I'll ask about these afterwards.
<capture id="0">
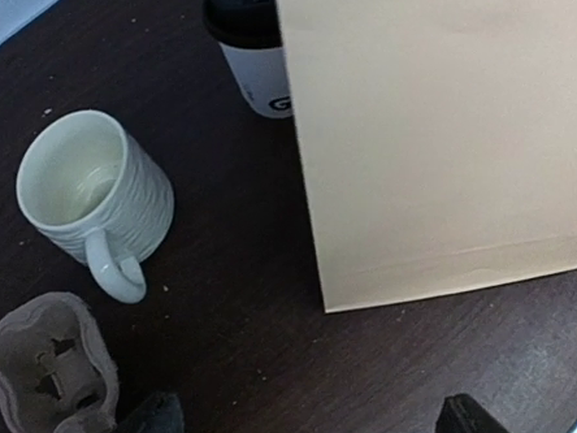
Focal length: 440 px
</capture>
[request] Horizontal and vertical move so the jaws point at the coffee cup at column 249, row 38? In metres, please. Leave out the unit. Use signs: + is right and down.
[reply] [-0.040, -0.067]
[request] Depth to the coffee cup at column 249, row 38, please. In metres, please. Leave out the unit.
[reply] 0.268
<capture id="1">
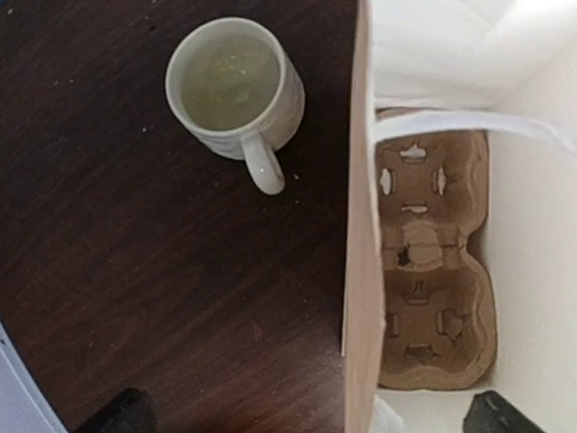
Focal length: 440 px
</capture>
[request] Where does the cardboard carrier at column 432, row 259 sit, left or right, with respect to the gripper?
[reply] right
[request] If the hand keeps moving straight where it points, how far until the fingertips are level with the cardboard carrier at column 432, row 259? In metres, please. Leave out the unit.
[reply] 0.210
